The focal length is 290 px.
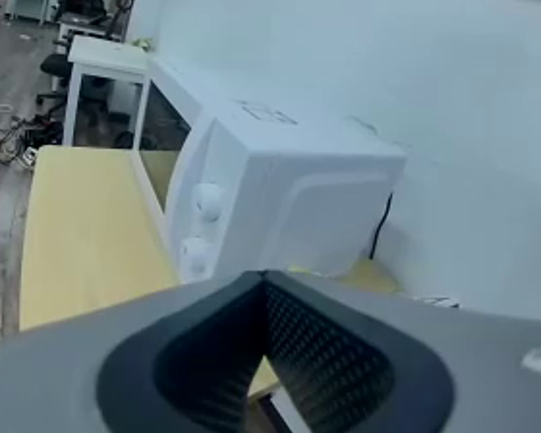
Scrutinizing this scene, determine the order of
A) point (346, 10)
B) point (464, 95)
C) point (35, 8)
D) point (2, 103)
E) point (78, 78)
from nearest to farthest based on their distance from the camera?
point (464, 95)
point (346, 10)
point (78, 78)
point (2, 103)
point (35, 8)

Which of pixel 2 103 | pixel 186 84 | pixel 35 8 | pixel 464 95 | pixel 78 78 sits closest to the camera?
pixel 186 84

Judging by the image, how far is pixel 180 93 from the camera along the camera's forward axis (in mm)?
363

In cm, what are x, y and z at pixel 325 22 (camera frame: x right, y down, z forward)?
(15.5, -50.3, 64.8)

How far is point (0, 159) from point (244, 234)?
6.534ft

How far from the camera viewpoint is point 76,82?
3.832ft

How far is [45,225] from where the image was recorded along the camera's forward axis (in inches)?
15.70

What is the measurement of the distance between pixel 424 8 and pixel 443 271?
52.1cm

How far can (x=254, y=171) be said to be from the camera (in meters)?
0.257

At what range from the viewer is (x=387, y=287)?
57.9 centimetres

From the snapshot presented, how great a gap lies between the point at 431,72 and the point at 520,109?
180 millimetres

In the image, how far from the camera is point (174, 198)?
1.098ft

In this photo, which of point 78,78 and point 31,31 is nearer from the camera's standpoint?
point 78,78

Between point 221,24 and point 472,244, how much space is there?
1.205 meters

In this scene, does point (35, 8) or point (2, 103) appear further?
point (35, 8)

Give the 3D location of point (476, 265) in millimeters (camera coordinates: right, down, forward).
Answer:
(362, 104, 479)

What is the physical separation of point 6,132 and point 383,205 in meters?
2.403

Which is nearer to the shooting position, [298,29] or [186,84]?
[186,84]

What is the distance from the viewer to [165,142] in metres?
0.428

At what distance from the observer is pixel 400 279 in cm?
59.4

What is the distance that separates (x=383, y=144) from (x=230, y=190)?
10.72 inches

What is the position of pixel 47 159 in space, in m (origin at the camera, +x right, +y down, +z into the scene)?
(-0.473, -0.096, 0.517)

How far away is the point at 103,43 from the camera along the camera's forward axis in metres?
1.478
